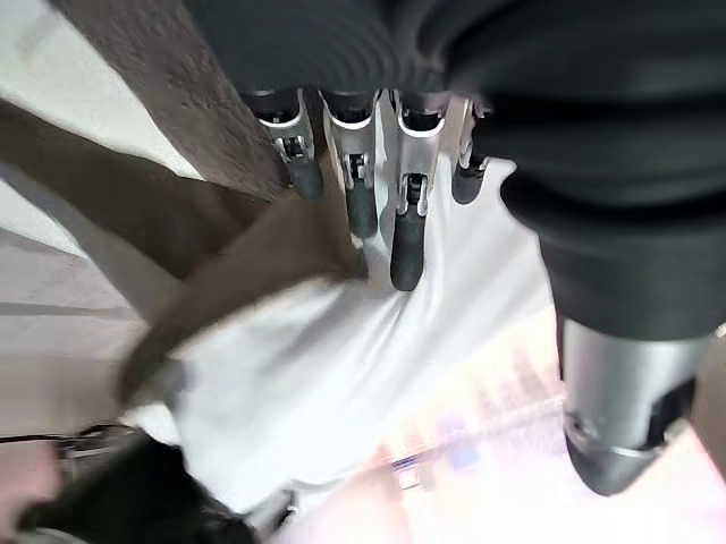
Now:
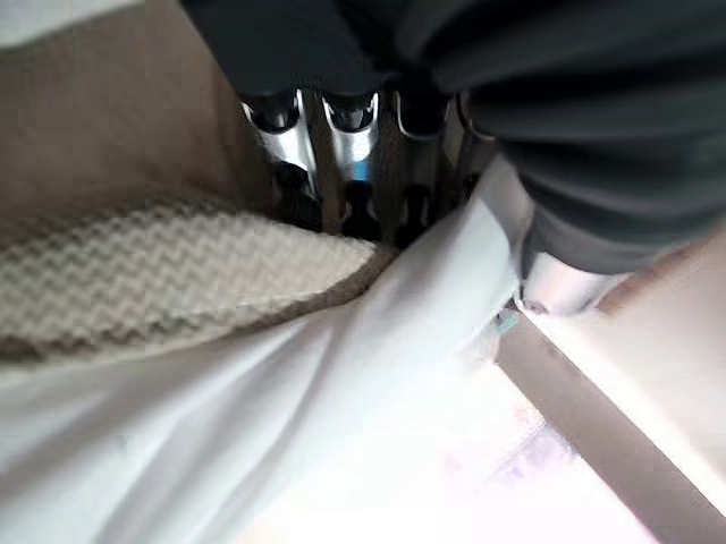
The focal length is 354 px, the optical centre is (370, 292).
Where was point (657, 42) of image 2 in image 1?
on the gripper
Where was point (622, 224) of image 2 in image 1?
on the gripper
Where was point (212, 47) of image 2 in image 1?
on the gripper
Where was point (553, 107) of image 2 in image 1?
on the gripper
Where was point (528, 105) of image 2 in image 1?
on the gripper
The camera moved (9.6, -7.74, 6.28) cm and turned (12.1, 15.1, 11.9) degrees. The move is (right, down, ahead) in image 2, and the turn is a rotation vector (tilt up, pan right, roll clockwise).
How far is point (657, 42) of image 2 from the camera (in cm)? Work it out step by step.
Match in image 1: it moves with the camera, so can't triangulate
Estimated depth ≈ 4.7 cm
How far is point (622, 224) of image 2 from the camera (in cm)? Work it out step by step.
Match in image 1: it moves with the camera, so can't triangulate
Estimated depth ≈ 7.7 cm
